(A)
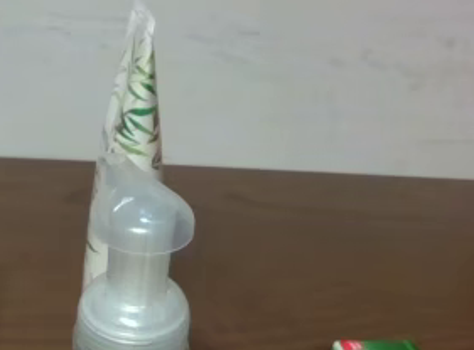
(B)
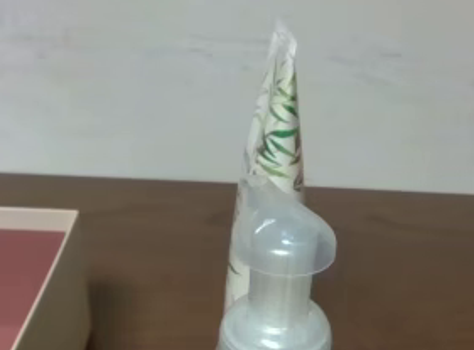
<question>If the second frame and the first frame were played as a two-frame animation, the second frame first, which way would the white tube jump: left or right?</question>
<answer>left</answer>
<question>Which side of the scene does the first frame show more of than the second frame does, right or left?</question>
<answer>right</answer>
